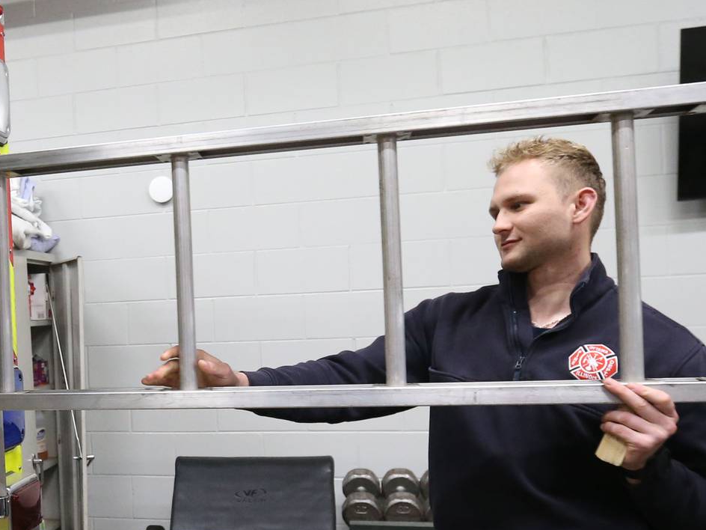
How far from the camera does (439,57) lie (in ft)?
8.03

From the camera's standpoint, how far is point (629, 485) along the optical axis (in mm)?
1006

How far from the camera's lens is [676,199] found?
2.38 meters

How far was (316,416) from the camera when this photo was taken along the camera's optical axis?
108 cm

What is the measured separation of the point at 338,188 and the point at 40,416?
1665 millimetres

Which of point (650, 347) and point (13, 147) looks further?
point (13, 147)

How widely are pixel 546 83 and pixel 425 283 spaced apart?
935 millimetres

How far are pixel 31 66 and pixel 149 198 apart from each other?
87 cm

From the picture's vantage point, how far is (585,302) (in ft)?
3.82

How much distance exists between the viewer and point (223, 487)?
76.9 inches

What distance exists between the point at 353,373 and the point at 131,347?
5.32ft

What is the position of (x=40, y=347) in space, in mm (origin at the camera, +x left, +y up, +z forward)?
(1446, -382, 2462)

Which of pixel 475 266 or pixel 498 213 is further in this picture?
pixel 475 266

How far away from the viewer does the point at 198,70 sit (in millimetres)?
2511

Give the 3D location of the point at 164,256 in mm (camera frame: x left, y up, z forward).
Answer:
(866, 39, 2512)

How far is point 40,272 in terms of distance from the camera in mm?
2367

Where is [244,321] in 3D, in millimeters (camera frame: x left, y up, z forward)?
(486, -253, 2483)

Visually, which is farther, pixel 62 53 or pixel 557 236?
pixel 62 53

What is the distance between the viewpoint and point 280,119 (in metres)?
2.50

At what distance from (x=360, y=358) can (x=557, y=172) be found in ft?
1.82

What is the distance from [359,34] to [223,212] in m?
0.96
